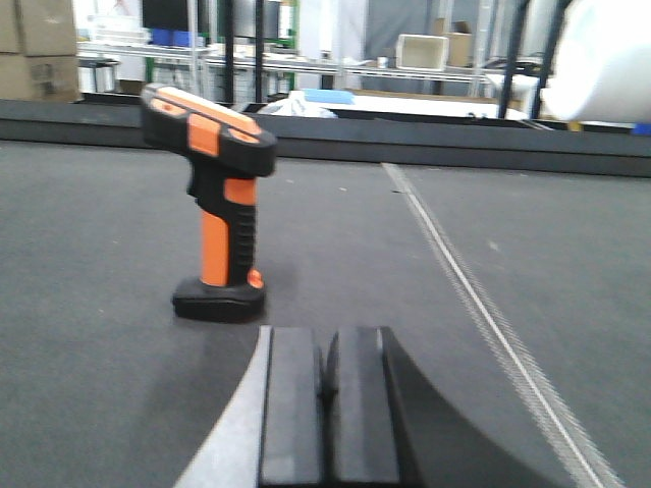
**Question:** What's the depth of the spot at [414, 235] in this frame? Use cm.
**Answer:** Around 65.5 cm.

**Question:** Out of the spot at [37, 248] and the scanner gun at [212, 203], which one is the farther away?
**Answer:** The spot at [37, 248].

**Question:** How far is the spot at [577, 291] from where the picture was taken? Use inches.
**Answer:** Around 21.1 in.

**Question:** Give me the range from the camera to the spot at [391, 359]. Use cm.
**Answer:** Around 10.5 cm.

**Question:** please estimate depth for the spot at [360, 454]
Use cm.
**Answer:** Around 8.2 cm.

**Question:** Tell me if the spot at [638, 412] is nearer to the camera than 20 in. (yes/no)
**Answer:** Yes.

